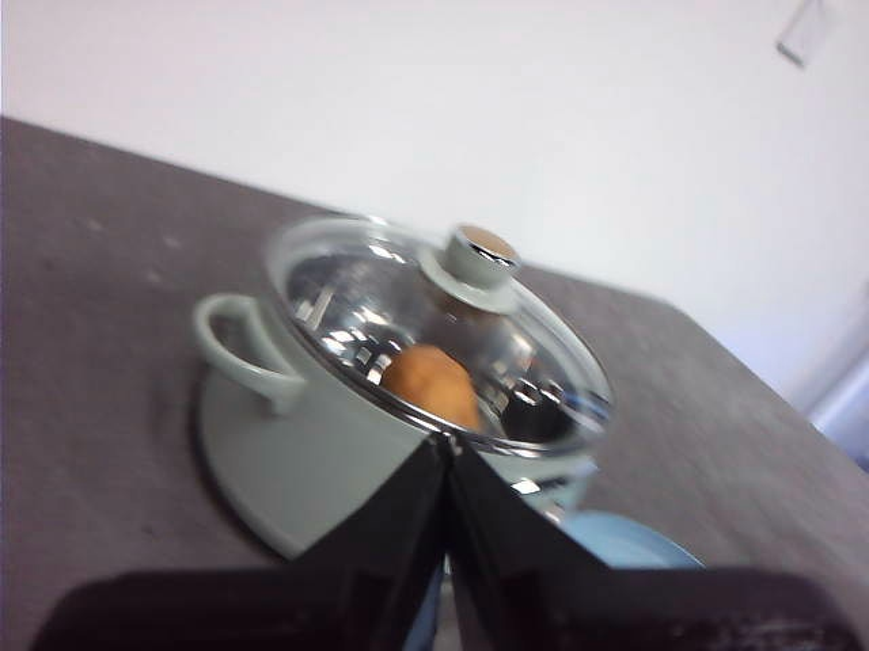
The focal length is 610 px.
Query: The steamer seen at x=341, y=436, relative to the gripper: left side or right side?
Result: Relative to the gripper, the steamer seen at x=341, y=436 is on the left.
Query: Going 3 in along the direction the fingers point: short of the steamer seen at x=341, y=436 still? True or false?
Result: True
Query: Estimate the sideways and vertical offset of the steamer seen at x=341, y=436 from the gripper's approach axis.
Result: The in-plane displacement from the gripper axis to the steamer seen at x=341, y=436 amounts to 1.9 in left and 3.2 in down.
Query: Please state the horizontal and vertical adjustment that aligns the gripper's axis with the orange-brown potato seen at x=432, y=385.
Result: To line the gripper up with the orange-brown potato seen at x=432, y=385 in its own frame, it should move 0.3 in left and 3.7 in down.
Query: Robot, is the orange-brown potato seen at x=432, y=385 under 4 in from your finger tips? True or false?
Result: False
